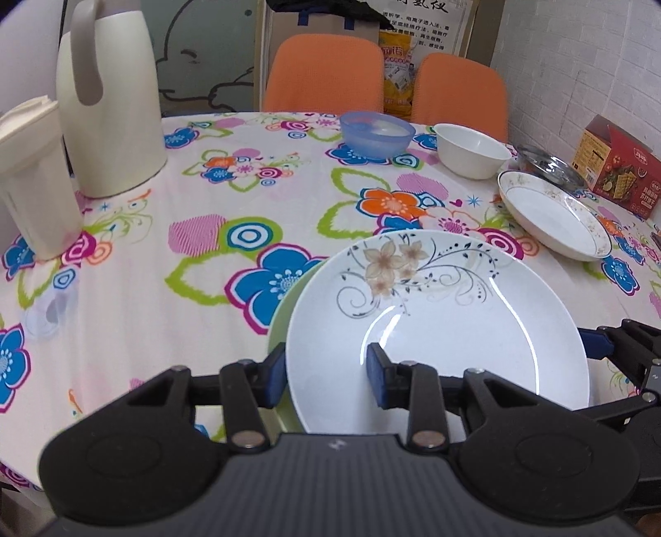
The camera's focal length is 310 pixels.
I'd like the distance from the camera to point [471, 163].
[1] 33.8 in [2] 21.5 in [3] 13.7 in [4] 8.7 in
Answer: [3]
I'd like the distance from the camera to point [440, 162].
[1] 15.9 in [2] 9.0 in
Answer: [1]
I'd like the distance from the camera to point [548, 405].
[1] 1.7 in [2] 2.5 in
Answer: [2]
